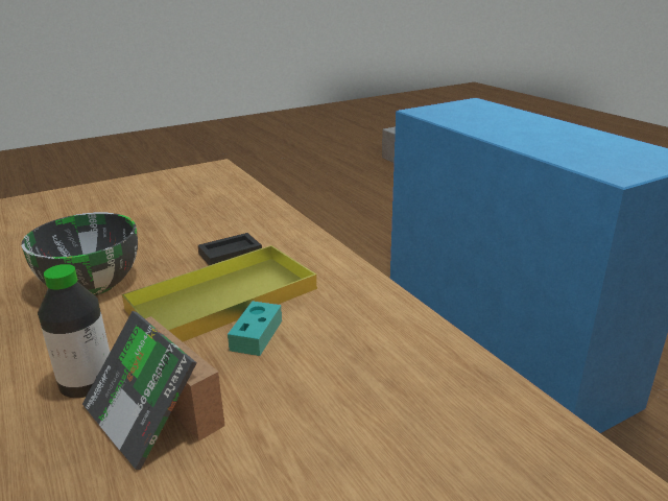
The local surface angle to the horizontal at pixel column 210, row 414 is 90 deg.
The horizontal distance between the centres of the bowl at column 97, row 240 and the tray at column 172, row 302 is 8 inches.
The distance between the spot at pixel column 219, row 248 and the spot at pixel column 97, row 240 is 7 inches.
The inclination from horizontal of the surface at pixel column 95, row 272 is 78 deg.
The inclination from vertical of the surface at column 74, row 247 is 26 deg.
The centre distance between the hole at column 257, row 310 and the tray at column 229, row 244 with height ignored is 9 inches.
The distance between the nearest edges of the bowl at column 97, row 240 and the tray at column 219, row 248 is 4 inches.
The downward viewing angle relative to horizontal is 27 deg.
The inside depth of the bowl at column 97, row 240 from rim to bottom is 3 inches.
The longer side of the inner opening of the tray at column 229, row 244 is 3 inches.
